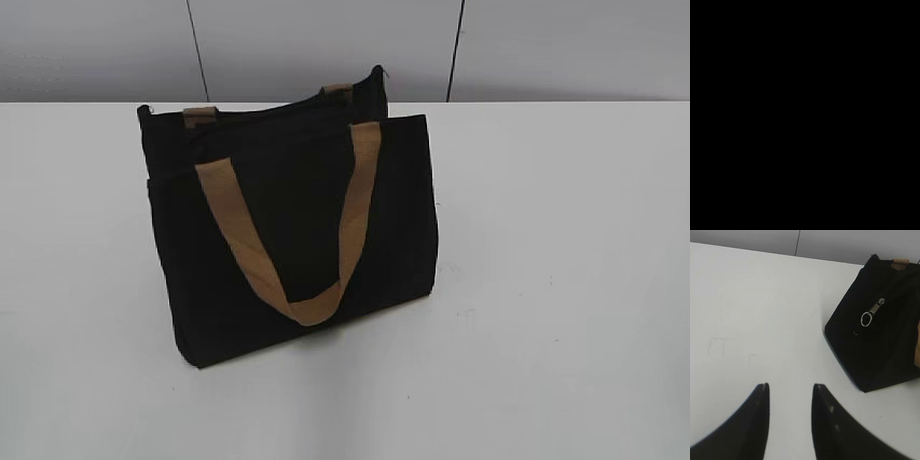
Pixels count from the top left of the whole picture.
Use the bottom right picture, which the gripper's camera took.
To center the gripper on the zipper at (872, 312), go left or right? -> Right.
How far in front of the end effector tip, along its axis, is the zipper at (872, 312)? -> 26.3 cm.
